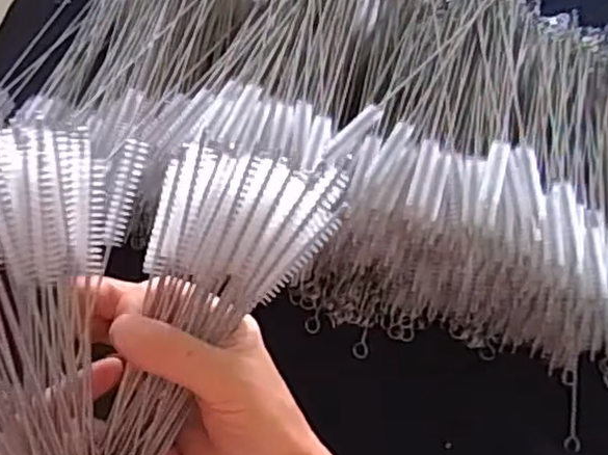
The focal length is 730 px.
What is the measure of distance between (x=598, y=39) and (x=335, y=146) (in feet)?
0.741

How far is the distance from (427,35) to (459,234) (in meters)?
0.155

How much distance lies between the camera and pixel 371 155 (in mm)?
432

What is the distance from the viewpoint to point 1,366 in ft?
0.963

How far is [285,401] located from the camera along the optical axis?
1.056ft

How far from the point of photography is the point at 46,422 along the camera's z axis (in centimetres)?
30.6

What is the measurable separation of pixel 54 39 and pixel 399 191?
28.2 centimetres

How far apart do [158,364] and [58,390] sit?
51mm

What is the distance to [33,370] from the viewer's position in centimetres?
30.1

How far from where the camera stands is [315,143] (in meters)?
0.418

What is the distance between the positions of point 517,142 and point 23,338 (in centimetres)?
29.4

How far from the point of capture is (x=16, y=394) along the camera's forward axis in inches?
11.74

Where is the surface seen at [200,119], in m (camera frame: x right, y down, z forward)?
(-0.060, -0.060, 0.407)

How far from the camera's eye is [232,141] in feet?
1.314

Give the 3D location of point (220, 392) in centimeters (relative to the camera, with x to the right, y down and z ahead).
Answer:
(-3.7, 7.0, 30.5)

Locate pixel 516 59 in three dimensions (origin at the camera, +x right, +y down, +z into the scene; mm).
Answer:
(127, -105, 498)

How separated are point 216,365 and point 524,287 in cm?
21.0

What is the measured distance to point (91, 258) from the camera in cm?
29.1
